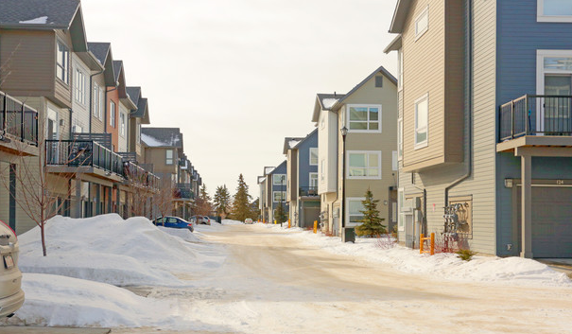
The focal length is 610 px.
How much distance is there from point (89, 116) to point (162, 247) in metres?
14.2

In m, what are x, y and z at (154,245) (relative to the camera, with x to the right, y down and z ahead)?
(-4.59, 2.74, 21.18)

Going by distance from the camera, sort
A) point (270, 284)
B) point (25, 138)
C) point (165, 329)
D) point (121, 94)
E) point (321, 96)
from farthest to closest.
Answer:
point (321, 96) > point (121, 94) > point (25, 138) > point (270, 284) > point (165, 329)

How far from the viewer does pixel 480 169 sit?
2029 centimetres

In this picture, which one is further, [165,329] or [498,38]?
[498,38]

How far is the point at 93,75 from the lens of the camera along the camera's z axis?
33.1 m

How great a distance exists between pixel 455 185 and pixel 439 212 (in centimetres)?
214

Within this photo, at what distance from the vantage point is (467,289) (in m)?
14.6

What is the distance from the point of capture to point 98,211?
35861 mm

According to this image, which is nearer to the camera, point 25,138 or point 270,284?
point 270,284

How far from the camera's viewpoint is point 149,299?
12.5 meters

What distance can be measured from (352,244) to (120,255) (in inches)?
661

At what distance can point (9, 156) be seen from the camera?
1821cm

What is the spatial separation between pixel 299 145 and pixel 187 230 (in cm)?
3177

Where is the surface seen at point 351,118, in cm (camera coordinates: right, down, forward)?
(469, -347, 4365)

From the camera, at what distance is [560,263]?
17649 millimetres

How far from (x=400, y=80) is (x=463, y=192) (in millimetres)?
9654

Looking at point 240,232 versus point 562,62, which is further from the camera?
point 240,232

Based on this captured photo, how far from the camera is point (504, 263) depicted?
17008 millimetres

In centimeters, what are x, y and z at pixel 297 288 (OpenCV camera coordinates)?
(28, 299, 1501)

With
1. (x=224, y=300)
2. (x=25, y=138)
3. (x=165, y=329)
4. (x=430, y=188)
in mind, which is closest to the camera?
(x=165, y=329)

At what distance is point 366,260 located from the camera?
23.8m

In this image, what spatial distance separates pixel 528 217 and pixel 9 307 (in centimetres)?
1443
